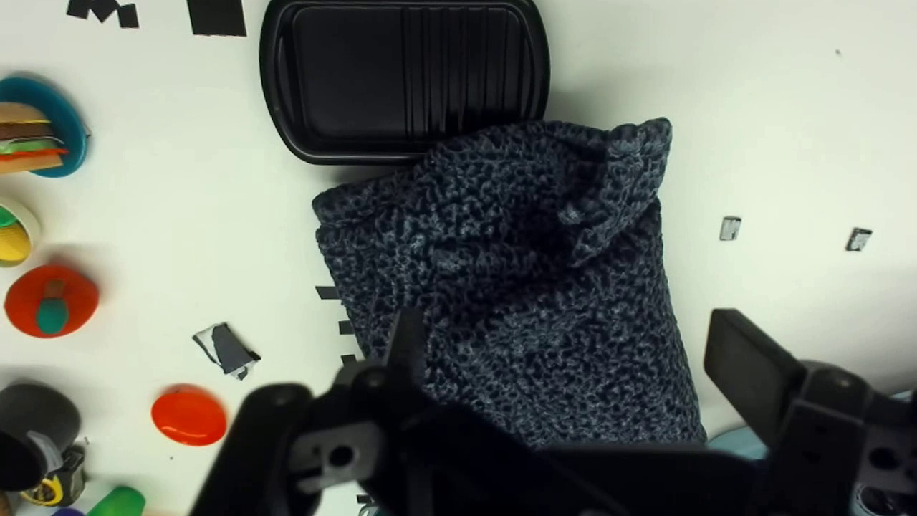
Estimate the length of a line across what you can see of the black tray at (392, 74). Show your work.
True span ~ 25.9 cm
Edge pixels: (262, 82), (549, 82)
Span in pixels = 549 - 262 = 287 px
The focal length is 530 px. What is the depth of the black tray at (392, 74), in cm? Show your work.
Depth = focal length * true span / span in pixels = 530 * 25.9 / 287 = 47.8 cm
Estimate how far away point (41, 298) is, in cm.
56.9
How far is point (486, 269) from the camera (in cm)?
44.8
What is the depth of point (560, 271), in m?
0.433
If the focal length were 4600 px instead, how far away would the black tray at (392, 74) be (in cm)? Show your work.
Depth = focal length * true span / span in pixels = 4600 * 25.9 / 287 = 415.1 cm
